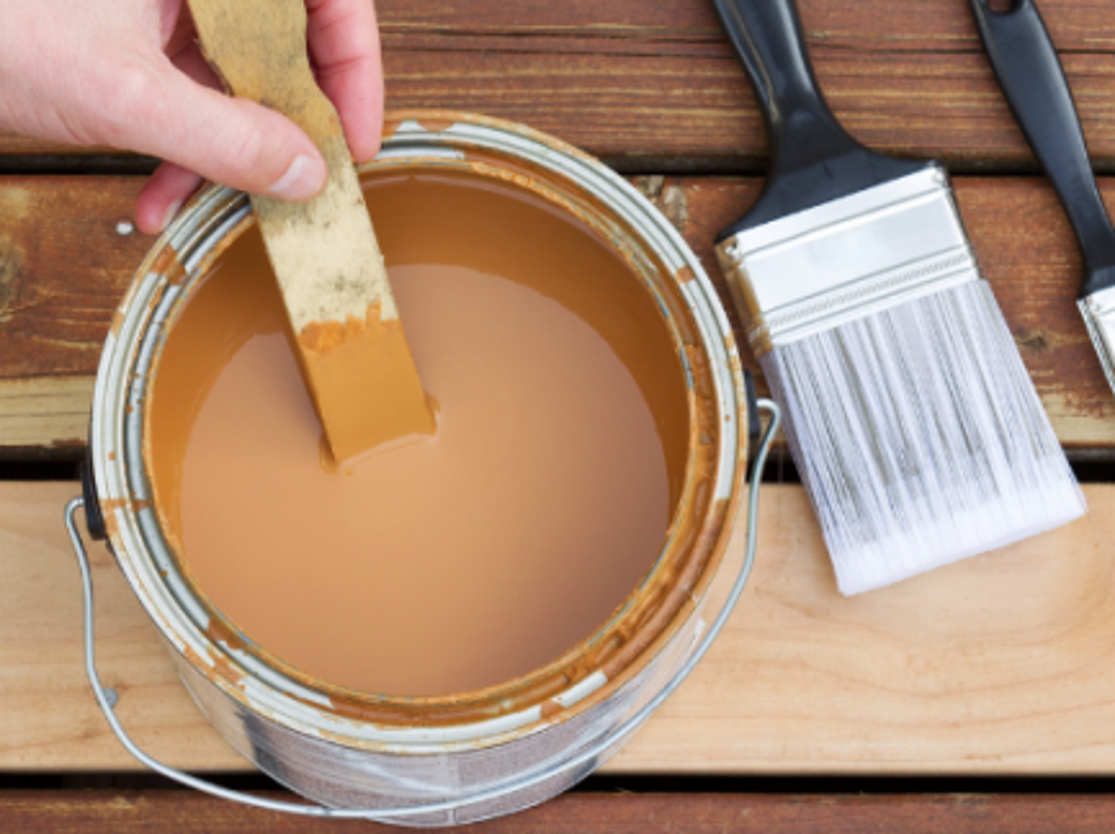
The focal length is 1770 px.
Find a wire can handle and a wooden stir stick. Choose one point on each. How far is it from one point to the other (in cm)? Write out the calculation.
Wire can handle: at (451, 799), depth ≈ 47.4 cm
Wooden stir stick: at (336, 214), depth ≈ 45.1 cm
Gap across the image ≈ 16.0 cm
Depth gap = 47.4 − 45.1 = 2.3 cm
Distance = √(gap across the image² + depth gap²) = √(16.0² + 2.3²) = 16.2 cm
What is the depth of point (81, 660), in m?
0.548
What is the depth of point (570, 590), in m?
0.468
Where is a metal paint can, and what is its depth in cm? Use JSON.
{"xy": [500, 716], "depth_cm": 41.9}
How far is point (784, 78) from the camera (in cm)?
56.3
